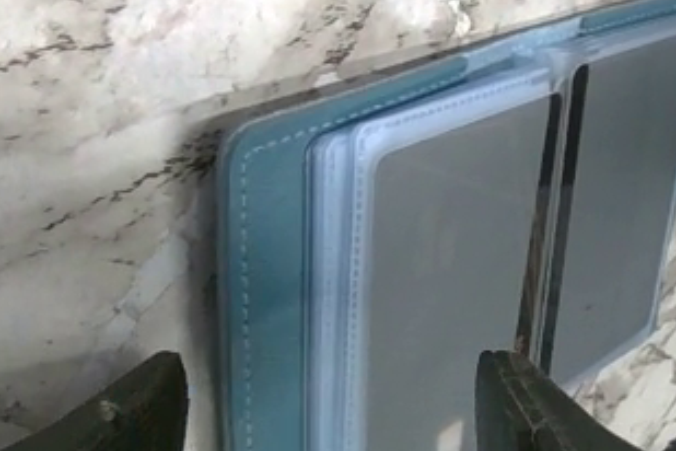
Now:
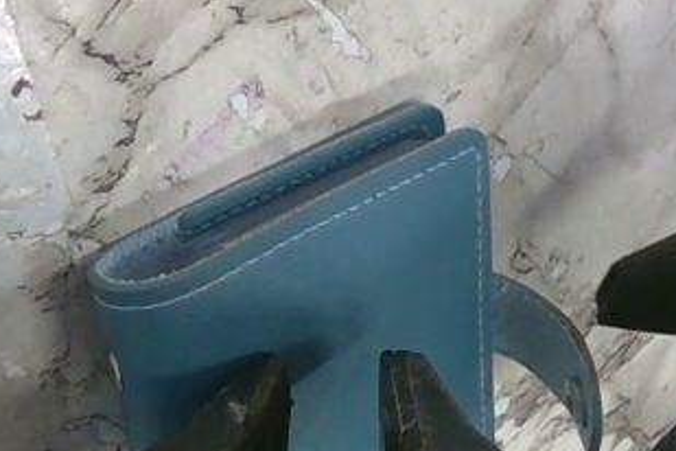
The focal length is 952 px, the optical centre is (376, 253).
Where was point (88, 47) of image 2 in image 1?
out of view
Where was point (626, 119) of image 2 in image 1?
out of view
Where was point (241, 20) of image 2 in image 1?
out of view
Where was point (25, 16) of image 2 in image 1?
out of view
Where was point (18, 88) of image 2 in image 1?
out of view
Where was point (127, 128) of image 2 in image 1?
out of view
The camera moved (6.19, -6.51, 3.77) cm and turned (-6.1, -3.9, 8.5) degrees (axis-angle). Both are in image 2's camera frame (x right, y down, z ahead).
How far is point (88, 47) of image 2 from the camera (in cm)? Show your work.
Match in image 1: out of view, so can't triangulate
Depth: about 12.5 cm
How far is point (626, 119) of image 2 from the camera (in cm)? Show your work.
Match in image 1: out of view, so can't triangulate
Depth: about 24.5 cm
